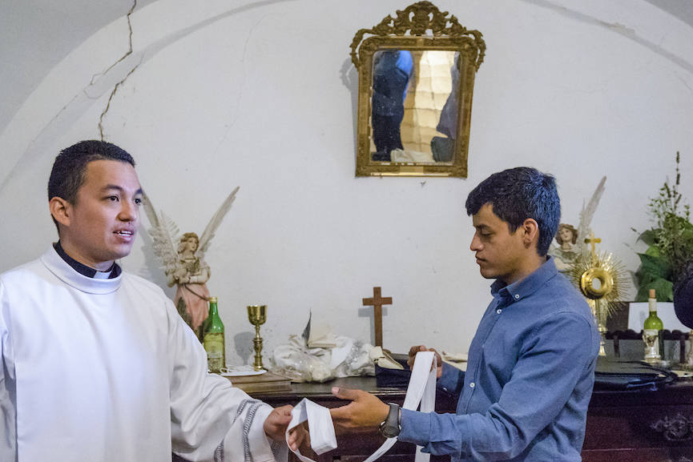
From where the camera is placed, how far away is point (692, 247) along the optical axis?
416cm

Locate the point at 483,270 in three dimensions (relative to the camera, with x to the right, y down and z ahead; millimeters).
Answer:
(437, 126, 2504)

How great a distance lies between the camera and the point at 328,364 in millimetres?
3518

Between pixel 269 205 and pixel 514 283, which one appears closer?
pixel 514 283

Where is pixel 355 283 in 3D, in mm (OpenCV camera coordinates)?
(48, 288, 4260)

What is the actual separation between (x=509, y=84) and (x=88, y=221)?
274cm

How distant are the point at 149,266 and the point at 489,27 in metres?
2.27

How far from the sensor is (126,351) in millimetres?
2492

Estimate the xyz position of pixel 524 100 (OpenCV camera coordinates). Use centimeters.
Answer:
(99, -73, 444)

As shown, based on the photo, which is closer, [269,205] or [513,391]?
[513,391]

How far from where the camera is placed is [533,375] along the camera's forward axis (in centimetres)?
222

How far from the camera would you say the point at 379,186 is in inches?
170

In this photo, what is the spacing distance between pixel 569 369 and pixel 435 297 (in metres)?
2.07

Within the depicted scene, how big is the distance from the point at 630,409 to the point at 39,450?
234cm

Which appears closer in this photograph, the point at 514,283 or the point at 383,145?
the point at 514,283

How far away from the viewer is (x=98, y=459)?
2335mm

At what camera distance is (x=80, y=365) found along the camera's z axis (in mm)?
2369

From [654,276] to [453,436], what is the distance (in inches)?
97.7

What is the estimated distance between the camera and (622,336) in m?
4.03

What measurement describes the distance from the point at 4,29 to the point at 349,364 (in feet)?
7.35

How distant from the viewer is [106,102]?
4.16 m
